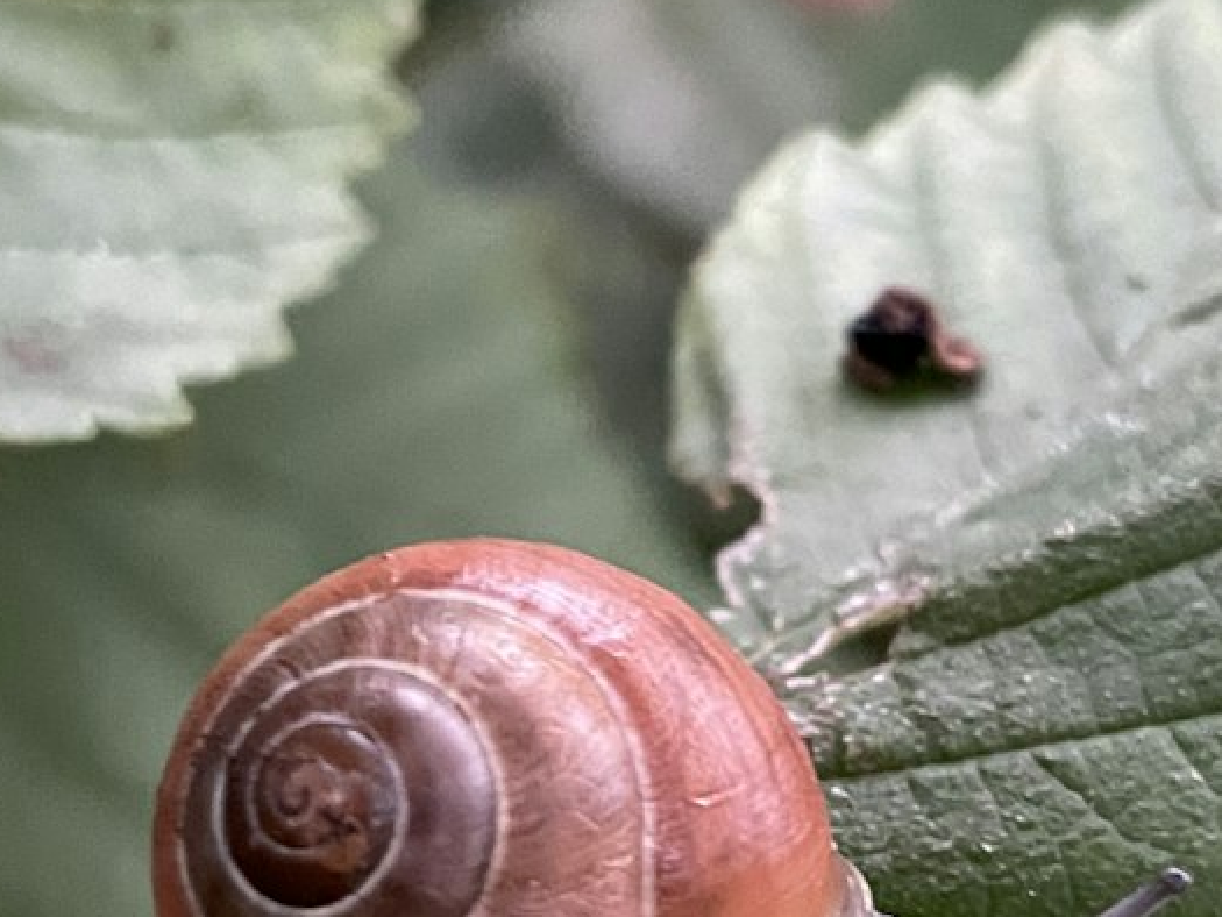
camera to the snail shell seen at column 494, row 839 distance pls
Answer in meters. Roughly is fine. 0.10 meters
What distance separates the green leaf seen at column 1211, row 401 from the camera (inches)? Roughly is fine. 4 inches
